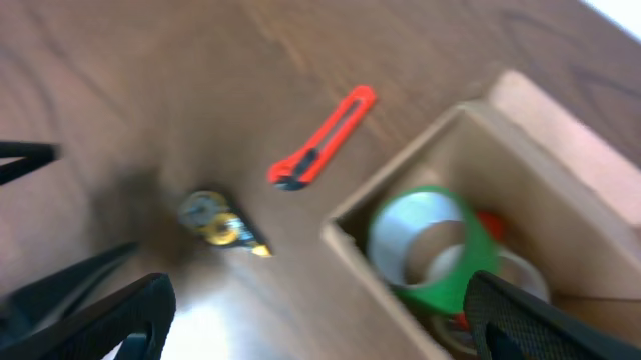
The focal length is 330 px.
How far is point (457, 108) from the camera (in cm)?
24.7
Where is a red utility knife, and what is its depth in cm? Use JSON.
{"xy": [294, 171], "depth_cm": 32.6}
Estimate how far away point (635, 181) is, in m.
0.299
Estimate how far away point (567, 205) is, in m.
0.228
